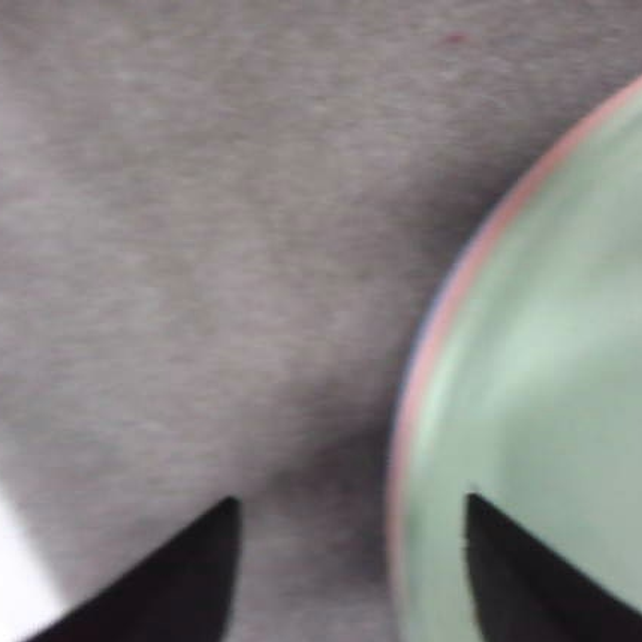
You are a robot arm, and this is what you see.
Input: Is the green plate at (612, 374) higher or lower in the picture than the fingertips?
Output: higher
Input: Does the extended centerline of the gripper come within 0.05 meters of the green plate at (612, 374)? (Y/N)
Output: N
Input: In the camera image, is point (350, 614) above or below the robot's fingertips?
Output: below
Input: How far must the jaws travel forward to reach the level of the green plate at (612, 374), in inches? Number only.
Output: 1.9
